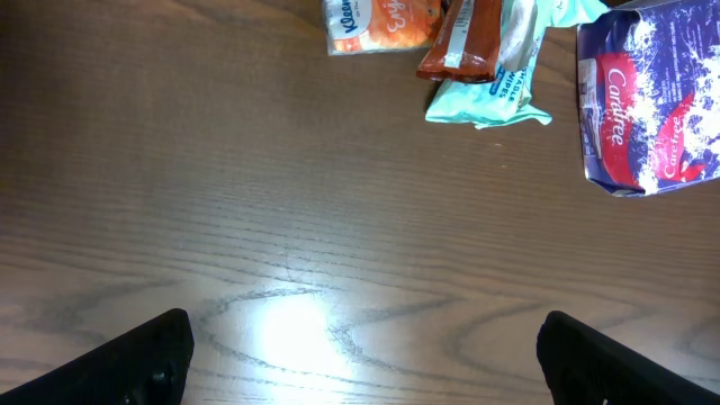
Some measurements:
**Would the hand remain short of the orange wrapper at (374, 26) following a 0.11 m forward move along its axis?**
yes

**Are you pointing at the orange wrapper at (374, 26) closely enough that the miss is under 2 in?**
no

